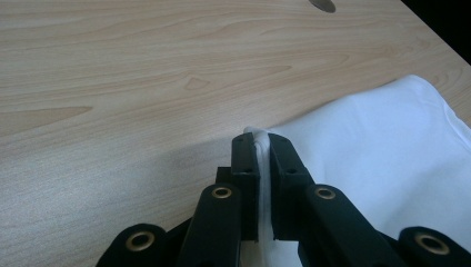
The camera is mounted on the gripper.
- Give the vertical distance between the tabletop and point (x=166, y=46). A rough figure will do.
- Point (x=166, y=46) is 0.00 m above the tabletop.
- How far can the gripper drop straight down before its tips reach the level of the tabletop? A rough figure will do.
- The tool tip's height over the tabletop is 0.05 m.
